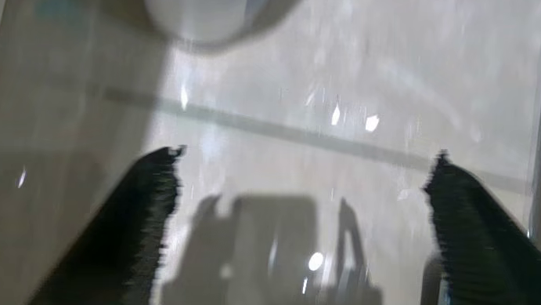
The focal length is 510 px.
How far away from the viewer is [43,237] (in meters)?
0.245

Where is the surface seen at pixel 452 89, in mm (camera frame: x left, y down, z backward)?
(-111, -38, -316)

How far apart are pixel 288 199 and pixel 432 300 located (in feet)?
0.325

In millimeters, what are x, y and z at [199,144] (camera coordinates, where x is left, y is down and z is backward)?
(39, -4, -275)

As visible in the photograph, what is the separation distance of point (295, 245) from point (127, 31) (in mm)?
152

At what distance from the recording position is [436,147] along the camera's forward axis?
11.94 inches

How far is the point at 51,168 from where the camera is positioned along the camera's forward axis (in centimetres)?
25.6

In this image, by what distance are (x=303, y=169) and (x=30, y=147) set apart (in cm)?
14.5

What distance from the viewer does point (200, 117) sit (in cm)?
28.0

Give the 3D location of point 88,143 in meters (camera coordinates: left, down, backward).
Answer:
(0.096, -0.004, -0.263)

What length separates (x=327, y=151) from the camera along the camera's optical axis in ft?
0.946

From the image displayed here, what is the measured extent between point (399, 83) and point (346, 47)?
0.128 feet

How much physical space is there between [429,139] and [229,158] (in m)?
0.120

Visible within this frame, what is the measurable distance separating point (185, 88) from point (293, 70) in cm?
6.4

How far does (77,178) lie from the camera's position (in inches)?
10.08

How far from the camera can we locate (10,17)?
27.9cm

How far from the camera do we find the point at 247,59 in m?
0.297

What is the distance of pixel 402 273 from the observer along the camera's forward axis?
275 mm
